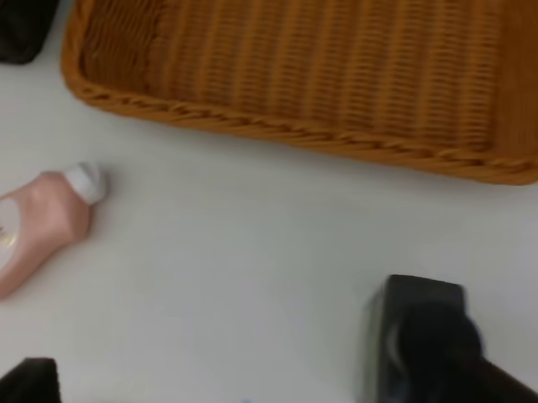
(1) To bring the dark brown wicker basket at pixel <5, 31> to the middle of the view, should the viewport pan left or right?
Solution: left
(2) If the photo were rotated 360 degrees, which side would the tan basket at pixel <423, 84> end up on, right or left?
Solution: right
